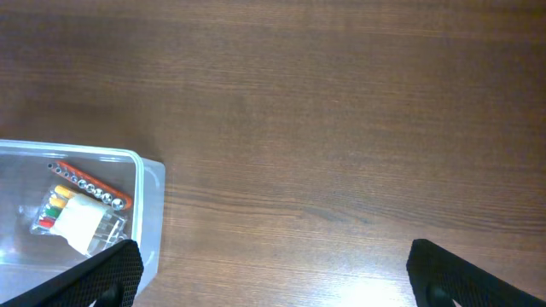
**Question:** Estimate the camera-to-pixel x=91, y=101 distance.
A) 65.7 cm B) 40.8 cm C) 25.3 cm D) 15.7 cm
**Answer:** B

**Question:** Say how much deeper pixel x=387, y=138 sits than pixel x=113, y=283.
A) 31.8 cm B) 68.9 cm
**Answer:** A

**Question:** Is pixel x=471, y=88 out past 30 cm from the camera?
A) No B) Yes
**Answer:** B

